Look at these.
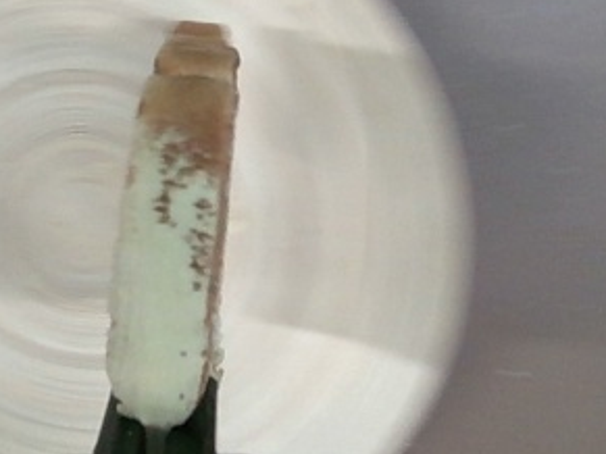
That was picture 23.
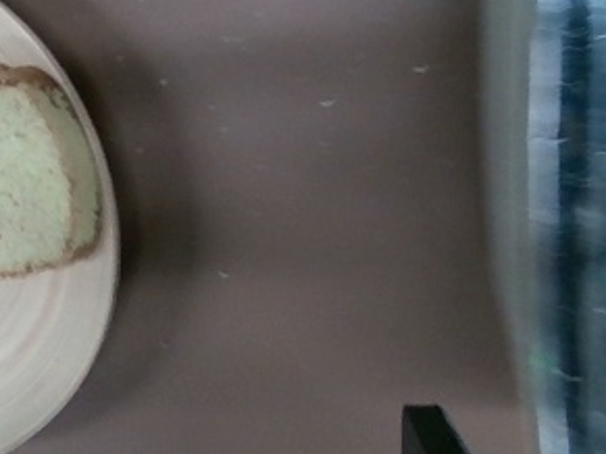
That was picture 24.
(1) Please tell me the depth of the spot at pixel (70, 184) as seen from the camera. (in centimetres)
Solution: 40.4cm.
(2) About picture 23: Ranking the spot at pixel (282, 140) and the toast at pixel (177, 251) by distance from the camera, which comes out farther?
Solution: The spot at pixel (282, 140).
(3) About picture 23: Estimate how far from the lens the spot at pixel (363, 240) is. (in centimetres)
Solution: 31.8cm.
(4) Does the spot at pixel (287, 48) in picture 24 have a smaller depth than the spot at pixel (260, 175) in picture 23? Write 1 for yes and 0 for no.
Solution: 0
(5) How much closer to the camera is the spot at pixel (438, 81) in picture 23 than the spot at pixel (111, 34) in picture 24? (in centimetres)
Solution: 8.0cm.
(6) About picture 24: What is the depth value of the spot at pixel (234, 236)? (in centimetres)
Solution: 43.2cm.
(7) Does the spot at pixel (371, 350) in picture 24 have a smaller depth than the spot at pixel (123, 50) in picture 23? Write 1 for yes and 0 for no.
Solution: 0
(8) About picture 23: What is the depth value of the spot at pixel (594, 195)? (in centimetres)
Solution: 34.1cm.
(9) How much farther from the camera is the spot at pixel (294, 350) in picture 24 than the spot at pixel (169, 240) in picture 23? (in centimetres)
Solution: 31.9cm.
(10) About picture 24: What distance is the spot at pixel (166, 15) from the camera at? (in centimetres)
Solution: 40.0cm.
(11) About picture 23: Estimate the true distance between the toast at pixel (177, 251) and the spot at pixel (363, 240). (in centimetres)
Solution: 19.4cm.
